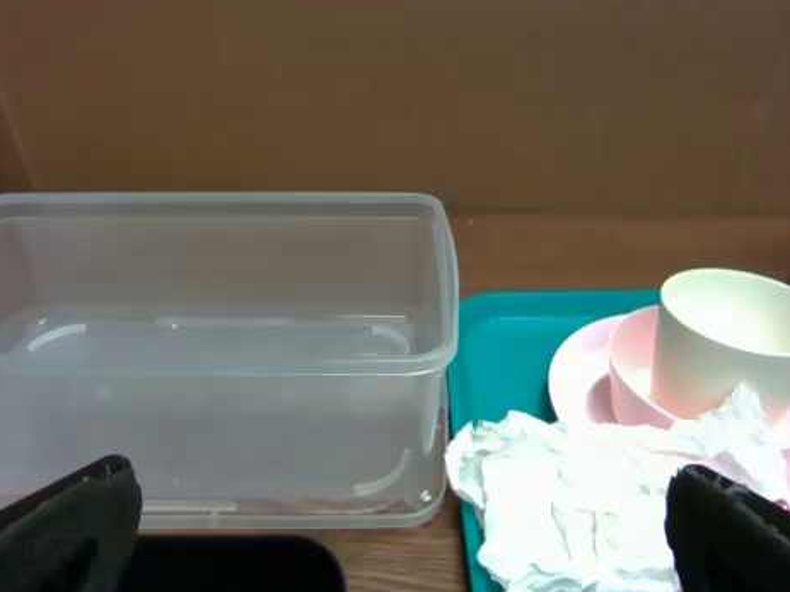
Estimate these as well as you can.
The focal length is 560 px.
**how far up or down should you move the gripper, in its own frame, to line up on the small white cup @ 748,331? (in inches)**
down 3.0 in

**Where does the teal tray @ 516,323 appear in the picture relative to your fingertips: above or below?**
above

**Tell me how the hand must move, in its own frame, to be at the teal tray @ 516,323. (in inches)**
right 3.3 in, down 5.3 in and forward 11.8 in

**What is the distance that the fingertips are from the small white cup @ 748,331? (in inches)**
10.7 in

